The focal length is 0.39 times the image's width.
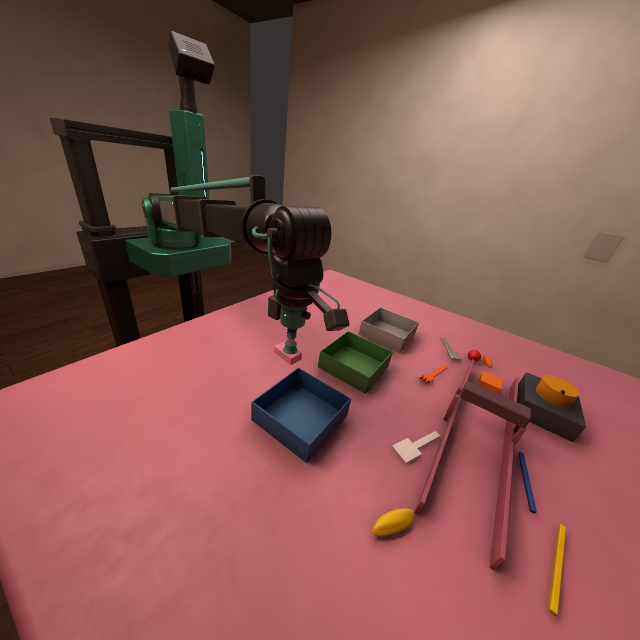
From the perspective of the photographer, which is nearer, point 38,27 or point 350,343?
point 350,343

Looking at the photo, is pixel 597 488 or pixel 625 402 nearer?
pixel 597 488

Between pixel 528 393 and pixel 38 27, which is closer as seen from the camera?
pixel 528 393

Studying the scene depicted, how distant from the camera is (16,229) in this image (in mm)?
2392

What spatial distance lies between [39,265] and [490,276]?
14.069 ft

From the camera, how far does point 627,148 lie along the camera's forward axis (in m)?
1.86

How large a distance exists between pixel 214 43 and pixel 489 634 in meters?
4.66

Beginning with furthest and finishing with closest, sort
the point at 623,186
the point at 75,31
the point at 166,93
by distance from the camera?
the point at 166,93 → the point at 75,31 → the point at 623,186

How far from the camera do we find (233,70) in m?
3.35

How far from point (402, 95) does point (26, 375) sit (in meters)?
3.51

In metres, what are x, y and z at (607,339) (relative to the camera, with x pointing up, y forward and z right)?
(-0.161, 2.252, 2.374)

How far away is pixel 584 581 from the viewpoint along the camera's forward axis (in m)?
0.37

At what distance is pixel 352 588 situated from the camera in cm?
33.5

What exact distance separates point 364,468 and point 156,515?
31.7 cm

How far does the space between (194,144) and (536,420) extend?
1.42 metres

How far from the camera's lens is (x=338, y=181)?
3.13 m

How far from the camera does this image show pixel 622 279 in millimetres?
2085

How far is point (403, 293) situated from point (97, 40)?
366.0 centimetres

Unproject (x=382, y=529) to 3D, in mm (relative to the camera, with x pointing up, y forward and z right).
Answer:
(-292, 381, 87)

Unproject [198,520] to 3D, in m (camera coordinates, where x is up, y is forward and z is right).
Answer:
(-0.276, 0.376, -0.168)

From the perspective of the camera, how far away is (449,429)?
526mm

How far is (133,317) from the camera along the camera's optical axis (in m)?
1.25

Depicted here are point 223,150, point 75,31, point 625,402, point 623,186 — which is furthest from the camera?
point 223,150
